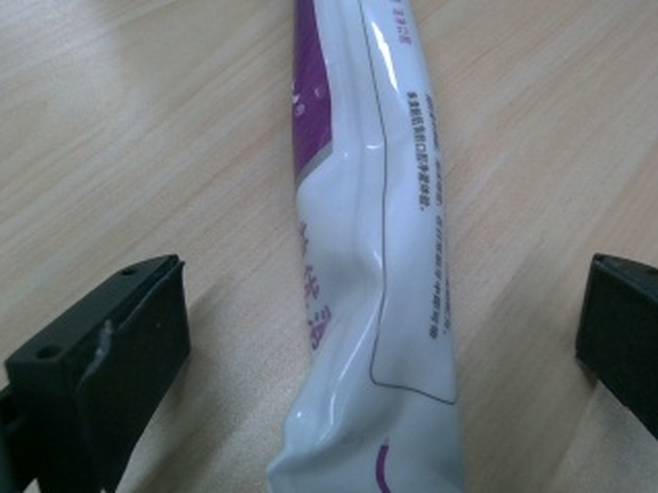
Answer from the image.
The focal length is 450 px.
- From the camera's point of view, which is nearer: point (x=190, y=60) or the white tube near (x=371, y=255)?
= white tube near (x=371, y=255)
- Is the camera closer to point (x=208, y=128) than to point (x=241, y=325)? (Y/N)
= N
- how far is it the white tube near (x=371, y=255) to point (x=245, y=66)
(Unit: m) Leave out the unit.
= 0.091
